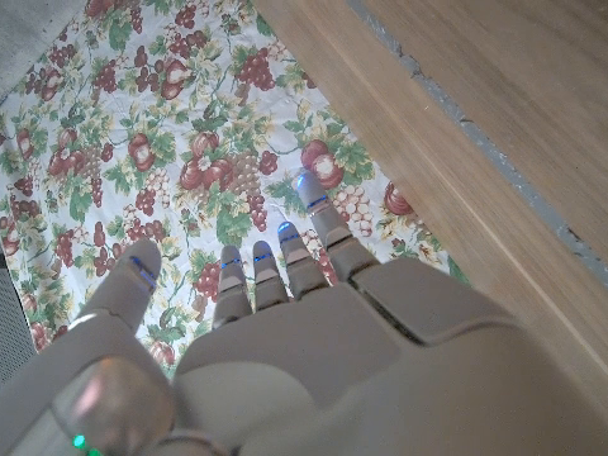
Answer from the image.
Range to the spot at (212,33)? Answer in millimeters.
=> 630 millimeters
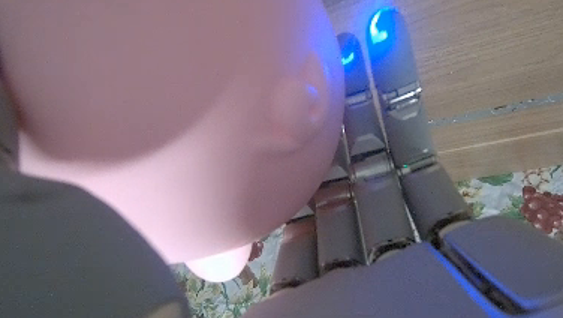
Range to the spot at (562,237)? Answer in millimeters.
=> 479 millimeters
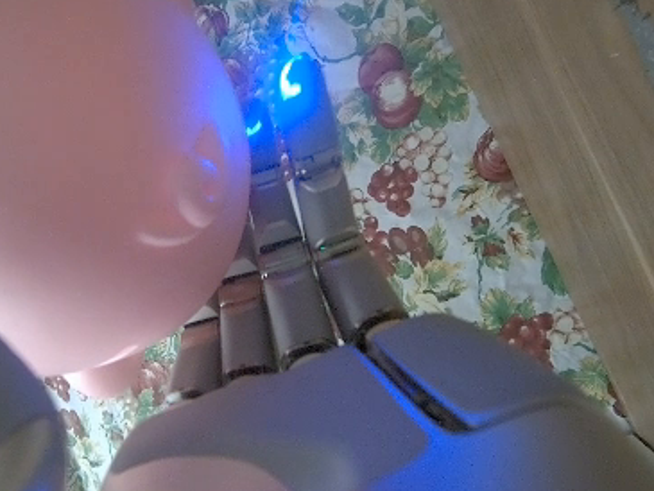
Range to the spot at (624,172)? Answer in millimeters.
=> 360 millimeters
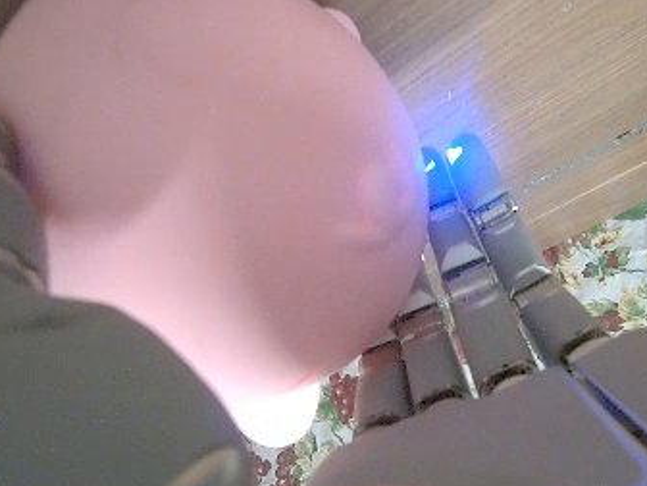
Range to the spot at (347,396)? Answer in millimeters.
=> 733 millimeters
